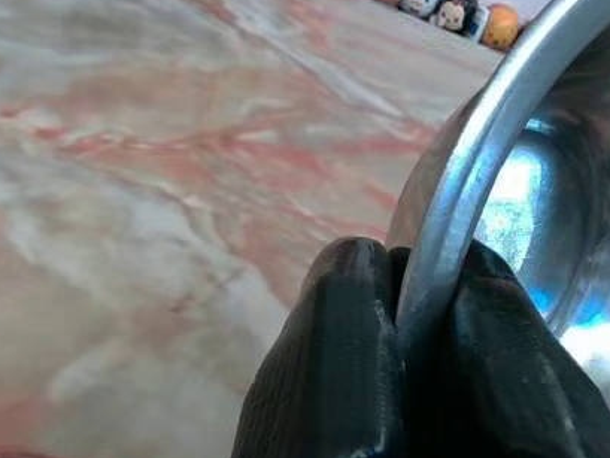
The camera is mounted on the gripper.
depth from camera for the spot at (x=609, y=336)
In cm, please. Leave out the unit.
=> 14.8
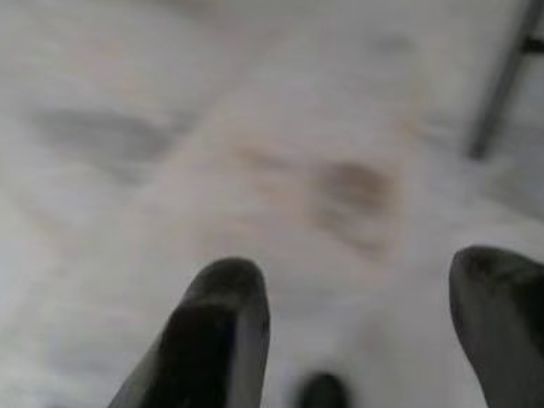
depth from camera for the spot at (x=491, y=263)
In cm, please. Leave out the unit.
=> 8.7
